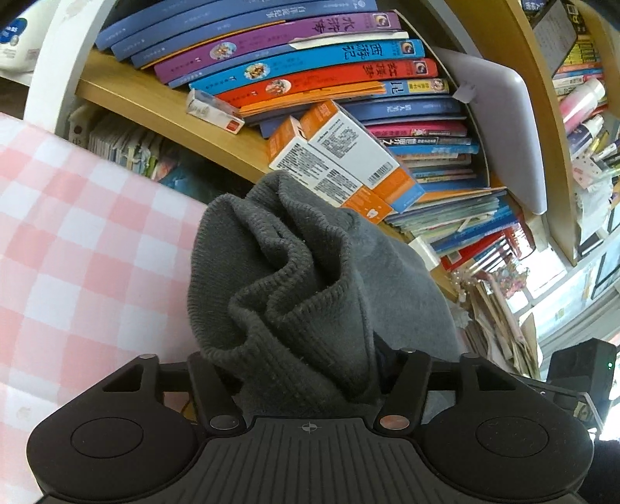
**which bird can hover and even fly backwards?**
the hummingbird

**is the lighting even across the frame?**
No, it's much brighter by the window on the right.

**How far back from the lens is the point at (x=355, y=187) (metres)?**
0.270

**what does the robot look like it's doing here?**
handling or folding a cloth item

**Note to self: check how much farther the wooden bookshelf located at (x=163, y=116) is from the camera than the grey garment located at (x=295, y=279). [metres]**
0.091

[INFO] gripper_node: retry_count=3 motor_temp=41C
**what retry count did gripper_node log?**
3

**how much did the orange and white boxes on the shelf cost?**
Can't tell, the photo doesn't show what they cost.

